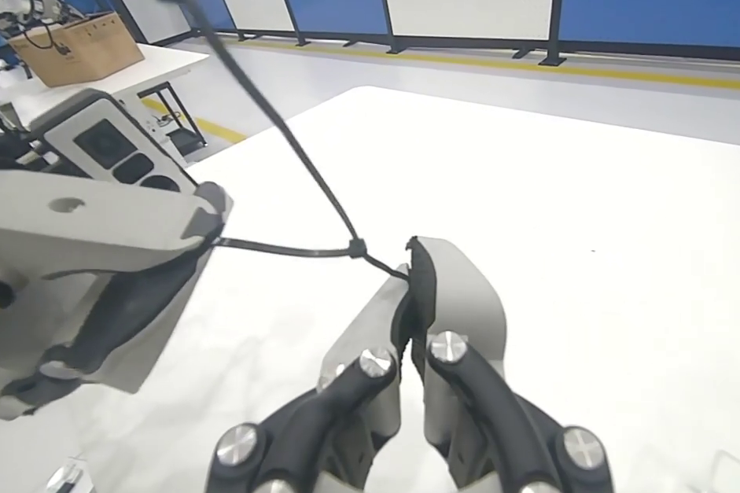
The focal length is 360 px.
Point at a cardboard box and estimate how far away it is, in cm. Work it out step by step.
Position in the image: (97, 46)
Edge pixels: (26, 62), (134, 40)
Size in the image = sqrt((134 - 26)^2 + (62 - 40)^2) = 110 px
True size: about 36.5 cm
Depth = focal length * true size / size in the image = 360 * 36.5 / 110 = 119.5 cm
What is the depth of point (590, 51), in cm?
199.8
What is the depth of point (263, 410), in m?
0.241
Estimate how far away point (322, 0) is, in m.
2.786
